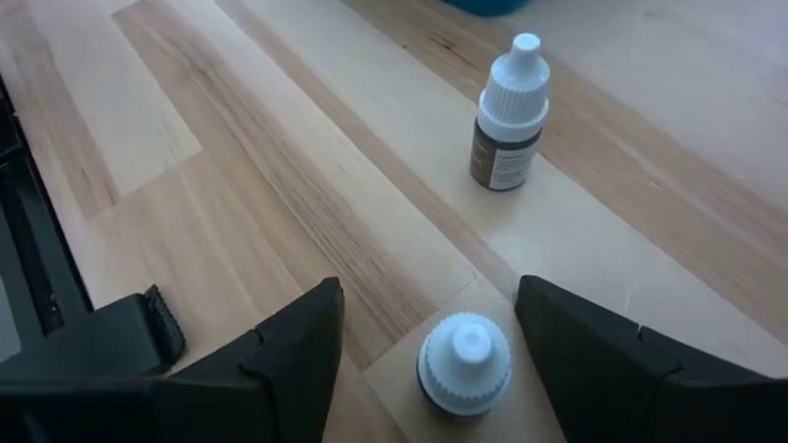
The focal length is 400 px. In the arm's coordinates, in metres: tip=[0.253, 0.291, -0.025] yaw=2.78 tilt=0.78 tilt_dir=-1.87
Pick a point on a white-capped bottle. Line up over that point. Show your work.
White-capped bottle: pixel (464, 362)
Going straight down, the gripper lands at: (433, 296)
Offset right in the image ~ 0.003 m
Offset up in the image ~ -0.021 m
Image right, in the arm's axes = (cos(yaw), sin(yaw)) = (cos(2.78), sin(2.78)) = (-0.935, 0.354)
Image up, in the arm's axes = (-sin(yaw), cos(yaw)) = (-0.354, -0.935)
Move = offset right * image right + offset up * image up = 0.003 * (-0.935, 0.354) + (-0.021) * (-0.354, -0.935) = (0.005, 0.021) m
Goal = tip + move = (0.253, 0.291) + (0.005, 0.021) = (0.258, 0.312) m
Distance to move = sqrt(0.005**2 + 0.021**2) = 0.022 m
Lined up to begin with (within 0.02 m)? 0.022 >= 0.02, so no
